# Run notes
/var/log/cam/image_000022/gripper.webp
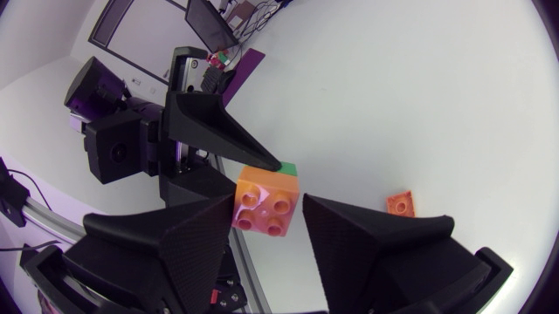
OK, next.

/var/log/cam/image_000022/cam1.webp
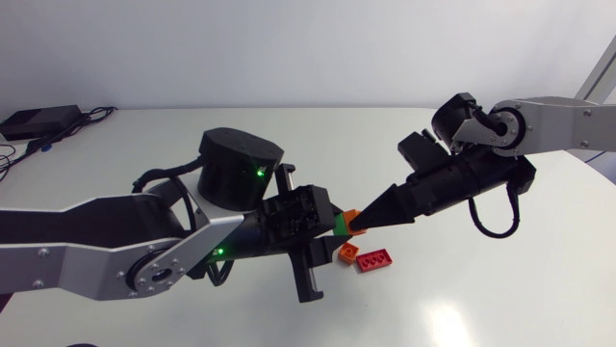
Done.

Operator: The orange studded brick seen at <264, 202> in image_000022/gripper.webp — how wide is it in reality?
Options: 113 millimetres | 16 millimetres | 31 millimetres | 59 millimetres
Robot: 31 millimetres
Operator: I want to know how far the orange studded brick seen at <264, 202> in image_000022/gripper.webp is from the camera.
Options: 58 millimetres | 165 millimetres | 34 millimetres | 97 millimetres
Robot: 97 millimetres
